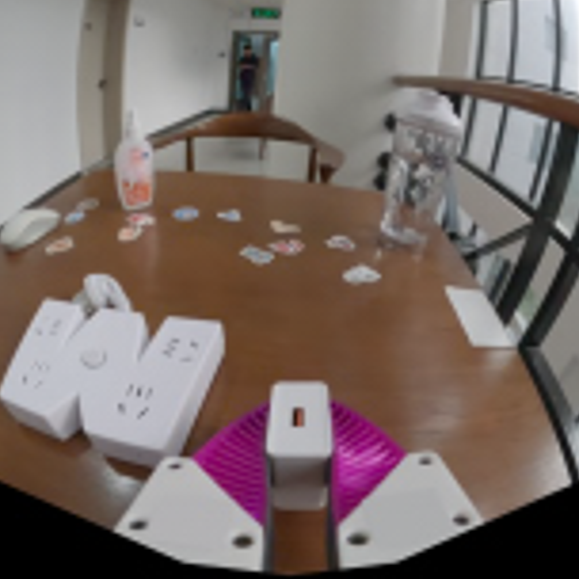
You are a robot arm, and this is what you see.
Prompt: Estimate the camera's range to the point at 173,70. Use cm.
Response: about 397.3 cm

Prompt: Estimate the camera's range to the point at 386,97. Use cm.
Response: about 122.2 cm

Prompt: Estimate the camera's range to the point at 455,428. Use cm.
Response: about 21.1 cm

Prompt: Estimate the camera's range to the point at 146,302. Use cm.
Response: about 29.4 cm

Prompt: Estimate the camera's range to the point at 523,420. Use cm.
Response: about 21.1 cm

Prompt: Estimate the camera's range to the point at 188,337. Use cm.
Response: about 22.2 cm

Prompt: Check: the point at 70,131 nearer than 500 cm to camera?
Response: yes

